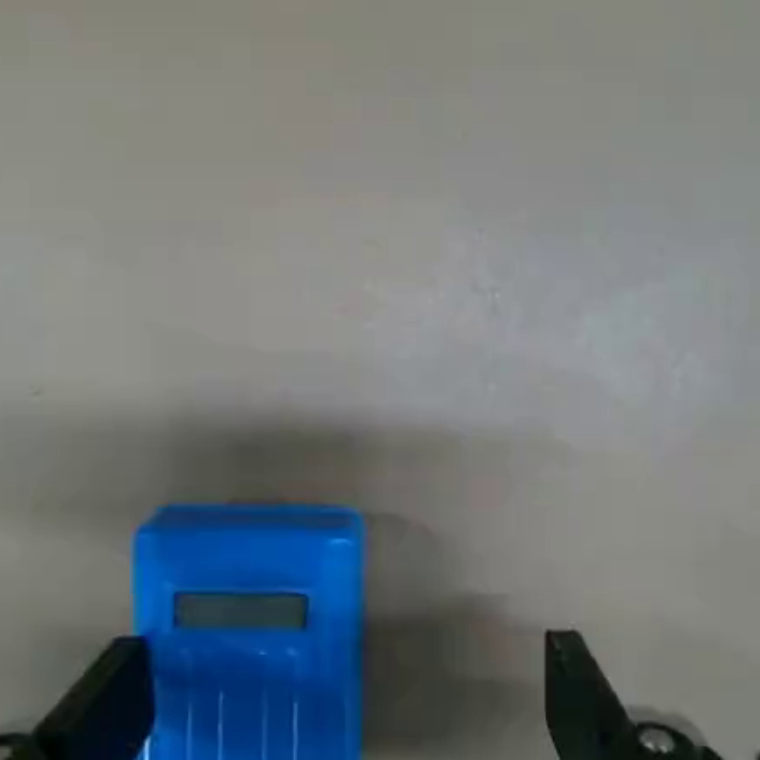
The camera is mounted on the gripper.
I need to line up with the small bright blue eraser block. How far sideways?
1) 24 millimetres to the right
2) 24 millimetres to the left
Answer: 2
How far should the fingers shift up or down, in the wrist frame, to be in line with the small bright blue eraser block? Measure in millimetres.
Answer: 13 millimetres up.
